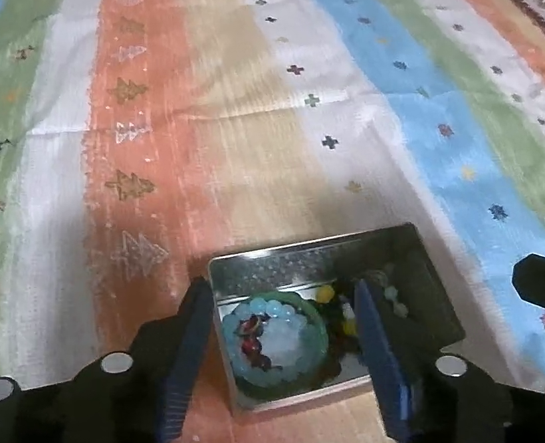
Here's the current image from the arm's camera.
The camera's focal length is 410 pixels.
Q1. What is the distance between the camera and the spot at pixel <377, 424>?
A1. 9.7 in

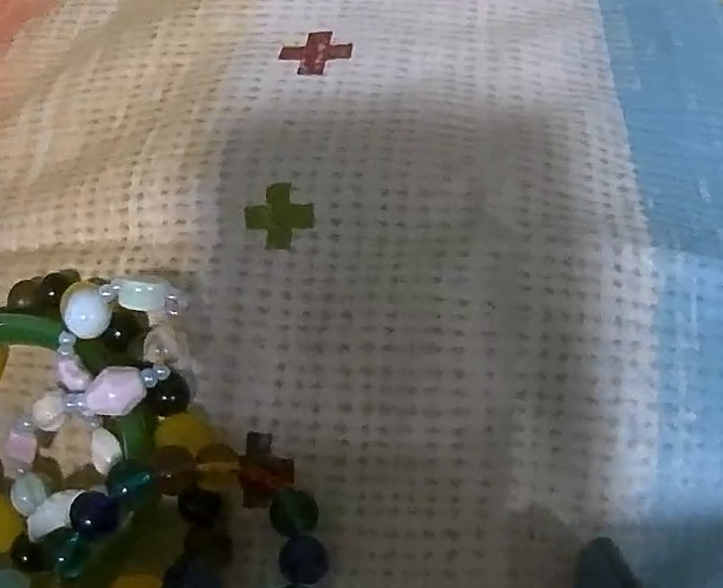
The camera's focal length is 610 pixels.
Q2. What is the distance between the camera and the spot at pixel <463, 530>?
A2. 4.3 in

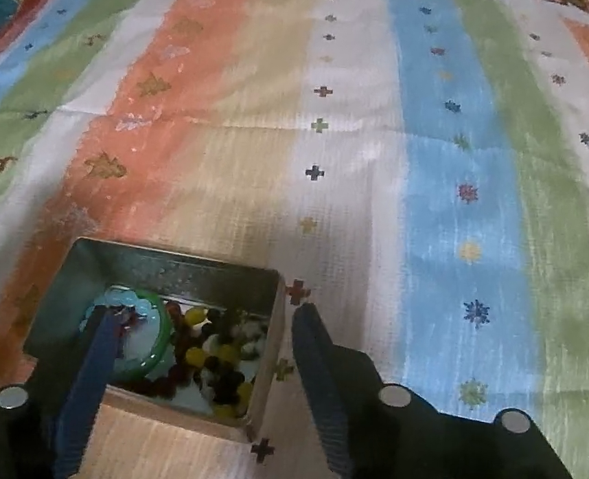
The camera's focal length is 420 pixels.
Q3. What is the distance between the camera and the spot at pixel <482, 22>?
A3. 21.1 in

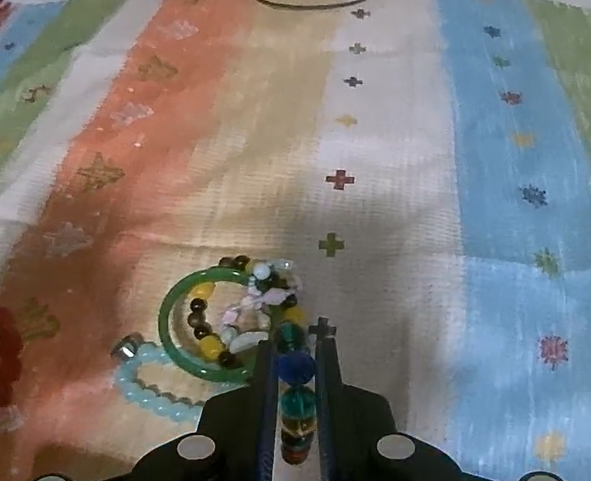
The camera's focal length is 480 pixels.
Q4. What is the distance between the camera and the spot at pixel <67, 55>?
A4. 18.7 in

